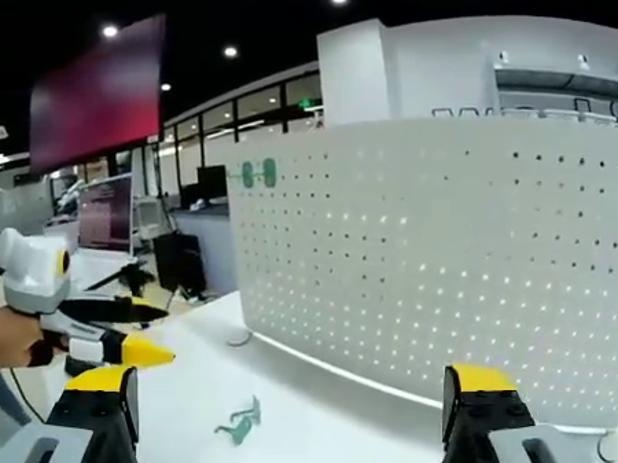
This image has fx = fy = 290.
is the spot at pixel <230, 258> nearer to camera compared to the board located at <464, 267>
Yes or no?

No

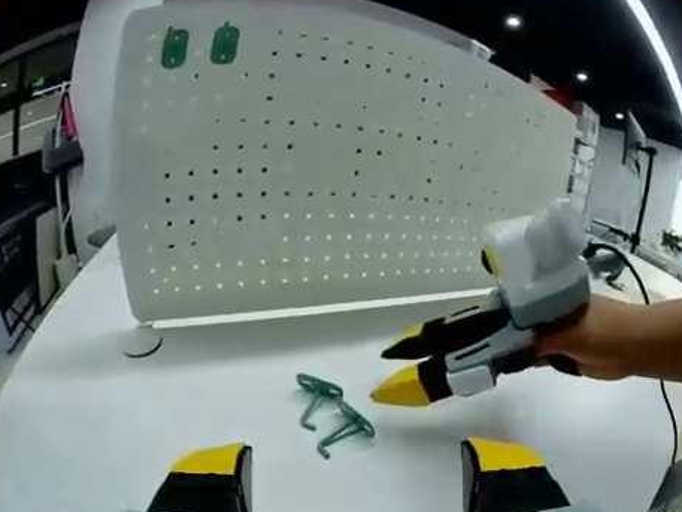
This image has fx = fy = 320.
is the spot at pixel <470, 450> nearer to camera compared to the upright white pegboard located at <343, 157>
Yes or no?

Yes

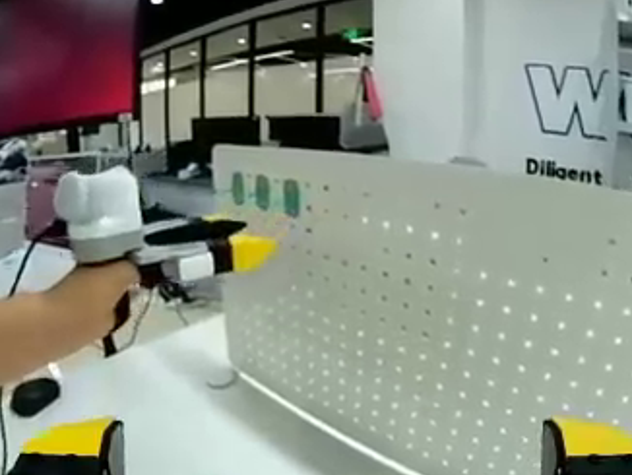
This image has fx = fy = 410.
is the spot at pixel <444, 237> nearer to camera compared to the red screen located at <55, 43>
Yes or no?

Yes

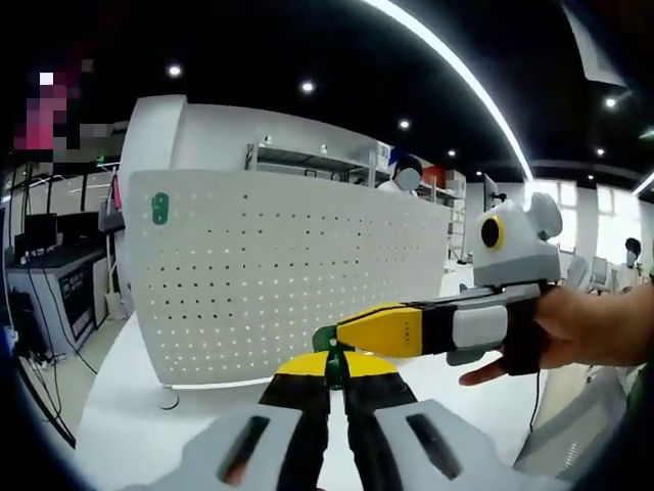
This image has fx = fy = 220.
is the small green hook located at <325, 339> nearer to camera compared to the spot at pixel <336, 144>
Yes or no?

Yes

